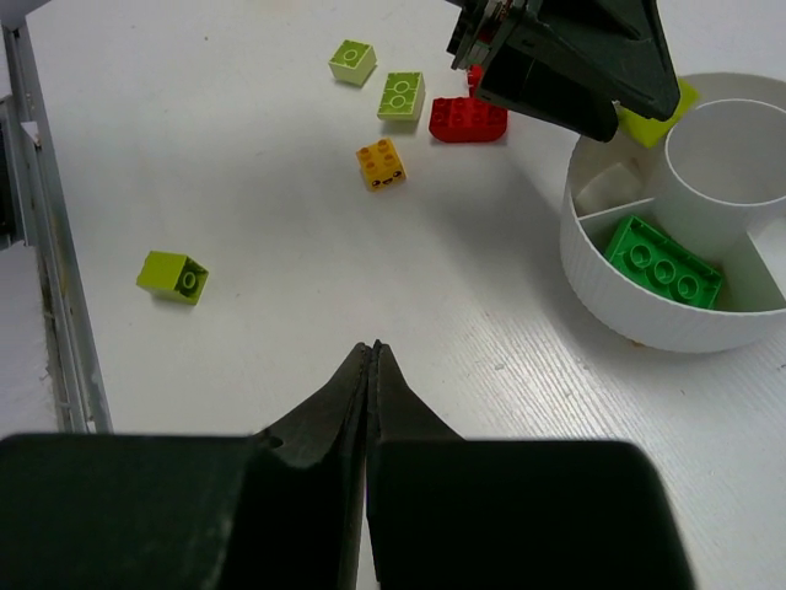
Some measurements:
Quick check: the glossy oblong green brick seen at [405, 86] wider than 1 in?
yep

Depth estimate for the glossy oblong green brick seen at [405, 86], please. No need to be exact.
roughly 42 cm

